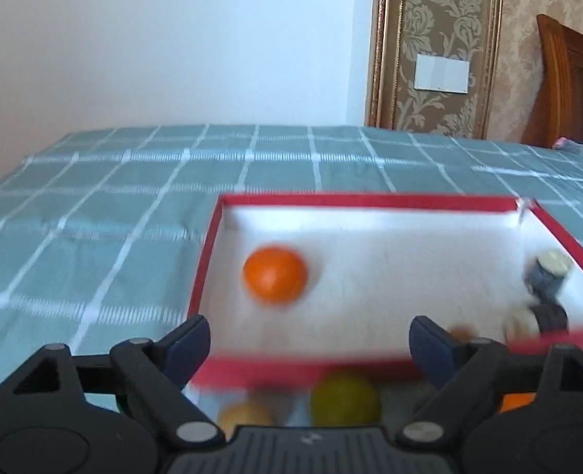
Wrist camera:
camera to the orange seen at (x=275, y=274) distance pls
Roughly 24.3 cm
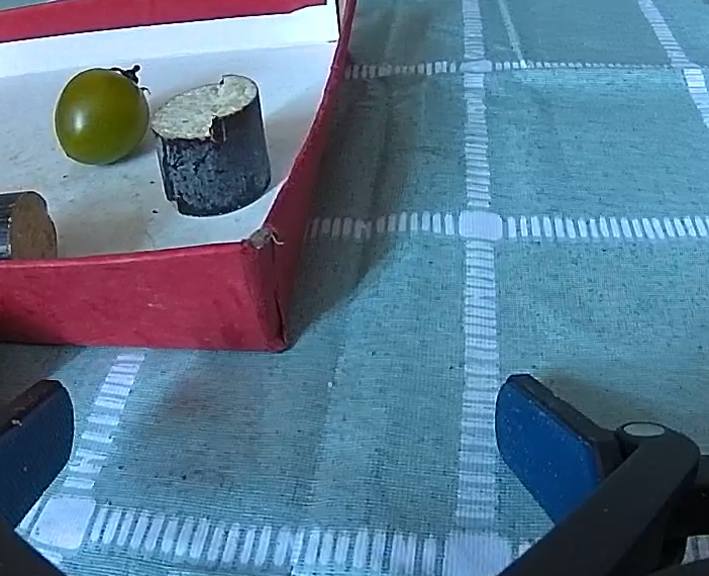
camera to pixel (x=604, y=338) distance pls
Roughly 18.1 cm
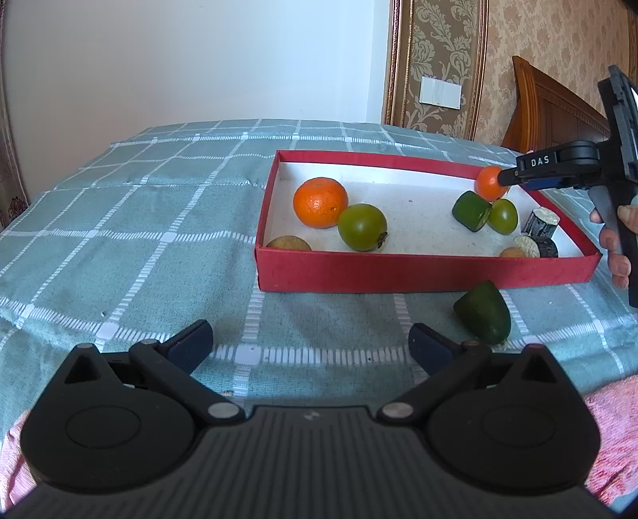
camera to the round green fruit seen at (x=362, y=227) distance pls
Roughly 20.2 cm
